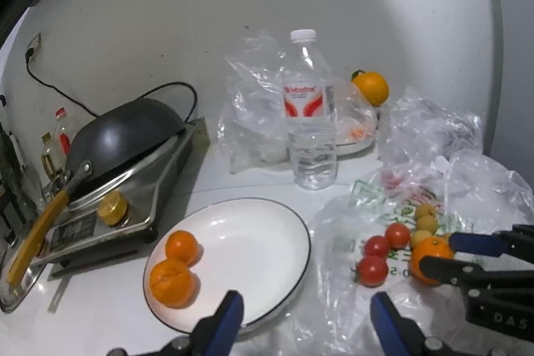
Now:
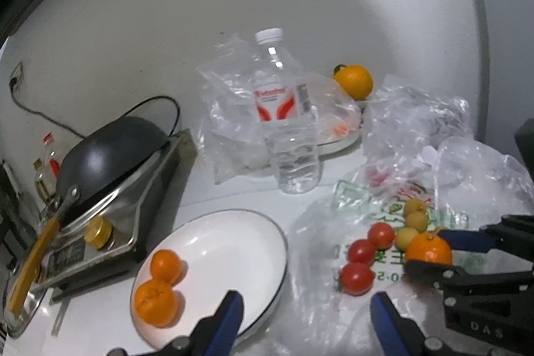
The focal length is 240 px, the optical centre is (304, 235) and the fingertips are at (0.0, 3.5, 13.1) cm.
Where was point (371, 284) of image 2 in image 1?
[385, 278]
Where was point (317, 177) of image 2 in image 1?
[333, 175]
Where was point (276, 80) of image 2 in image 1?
[301, 79]
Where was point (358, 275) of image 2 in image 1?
[375, 268]
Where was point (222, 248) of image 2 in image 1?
[240, 235]
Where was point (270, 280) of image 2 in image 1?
[291, 269]
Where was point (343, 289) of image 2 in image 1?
[359, 280]
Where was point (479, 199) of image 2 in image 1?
[484, 209]
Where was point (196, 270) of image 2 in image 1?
[211, 256]
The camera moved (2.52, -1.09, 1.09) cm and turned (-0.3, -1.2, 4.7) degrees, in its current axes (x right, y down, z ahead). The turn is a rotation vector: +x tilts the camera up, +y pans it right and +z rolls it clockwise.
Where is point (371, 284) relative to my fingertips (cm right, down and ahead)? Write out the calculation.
In image 1: (385, 278)
Lens distortion: too large to triangulate
Depth by eye ≈ 19.4 cm
Right of the camera ≈ 5.6 cm
Down from the camera ≈ 4.1 cm
From the fingertips = (right, down, depth) - fingertips = (5.6, 4.1, 19.4) - (0.0, 3.5, 13.1) = (5.6, 0.6, 6.3) cm
Between the fingers? no
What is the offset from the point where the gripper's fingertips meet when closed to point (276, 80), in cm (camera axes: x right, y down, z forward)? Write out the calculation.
In image 1: (301, 79)
Lens distortion: too large to triangulate
Depth by eye ≈ 22.9 cm
Right of the camera ≈ -3.2 cm
Down from the camera ≈ -17.6 cm
From the fingertips = (right, down, depth) - fingertips = (-3.2, -17.6, 22.9) - (0.0, 3.5, 13.1) = (-3.2, -21.1, 9.8) cm
Between the fingers? no
